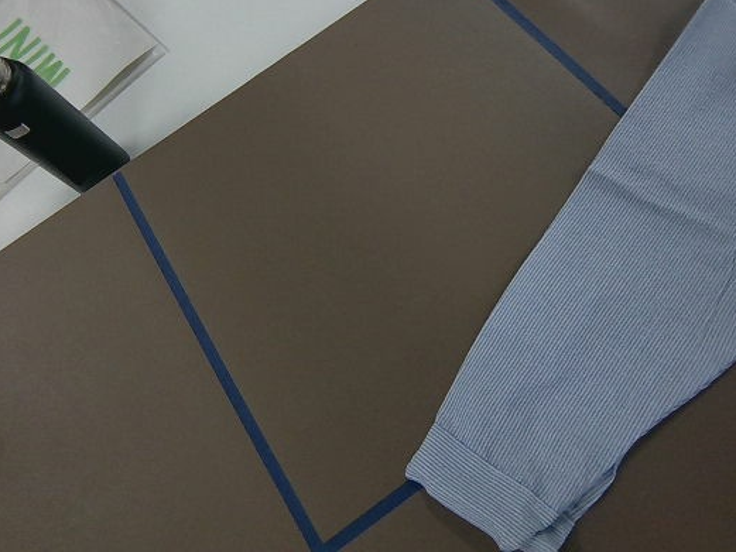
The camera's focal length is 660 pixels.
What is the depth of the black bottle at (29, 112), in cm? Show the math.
Actual size ≈ 6.4 cm
Edge pixels: (6, 141), (50, 87)
Size in the image = √((50 - 6)² + (141 - 87)²) = 70 px
Depth = focal length × actual size / size in the image = 660 × 6.4 / 70 = 60.3 cm
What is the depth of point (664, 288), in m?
0.496
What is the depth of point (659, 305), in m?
0.492
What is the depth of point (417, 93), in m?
0.611
